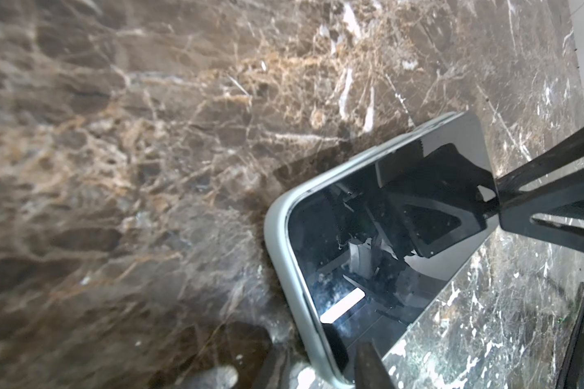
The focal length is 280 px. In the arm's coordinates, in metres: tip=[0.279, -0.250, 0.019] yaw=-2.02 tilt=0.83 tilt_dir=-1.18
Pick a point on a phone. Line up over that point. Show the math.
Phone: at (373, 234)
Going straight down, the gripper lands at: (315, 359)
Gap right in the image ≈ 0.027 m
Gap up in the image ≈ 0.041 m
Image right, in the arm's axes = (cos(yaw), sin(yaw)) = (cos(-2.02), sin(-2.02)) = (-0.434, -0.901)
Image up, in the arm's axes = (-sin(yaw), cos(yaw)) = (0.901, -0.434)
Move = gap right · image right + gap up · image up = 0.027 · (-0.434, -0.901) + 0.041 · (0.901, -0.434) = (0.025, -0.042) m
Target = tip + move = (0.279, -0.250) + (0.025, -0.042) = (0.304, -0.292) m
Length of the move = √(0.025² + (-0.042)²) = 0.049 m
Lined up to begin with (within 0.02 m)? 0.049 ≥ 0.02, so no
